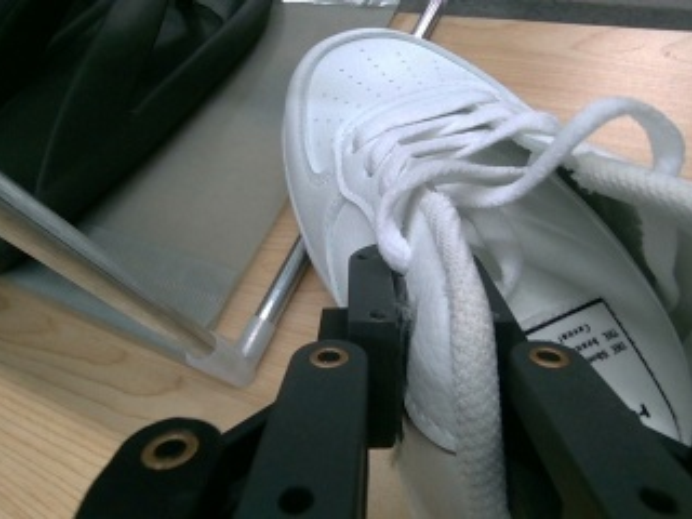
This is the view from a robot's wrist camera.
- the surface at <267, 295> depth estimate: 20.3 centimeters.
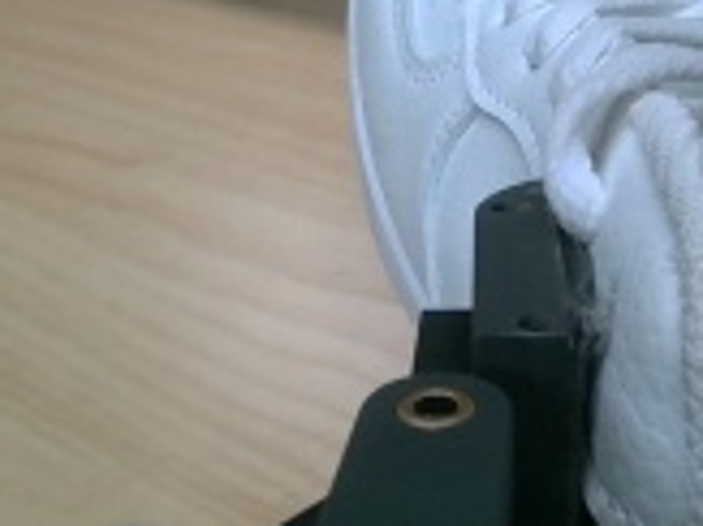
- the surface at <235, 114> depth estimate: 31.2 centimeters.
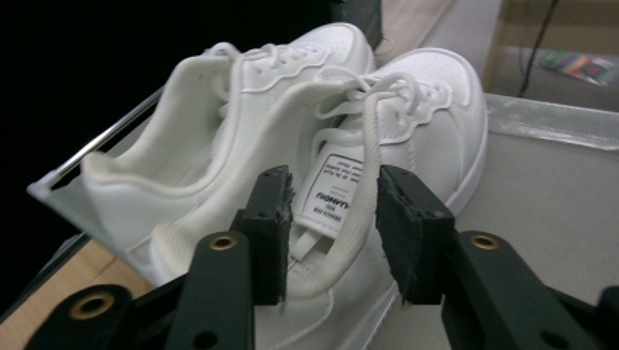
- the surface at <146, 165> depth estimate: 20.2 centimeters.
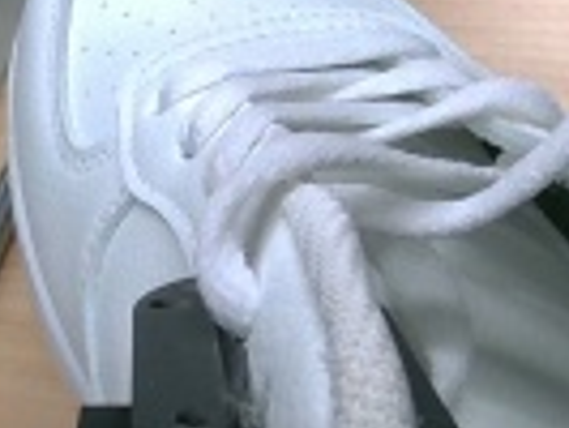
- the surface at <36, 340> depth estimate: 24.2 centimeters.
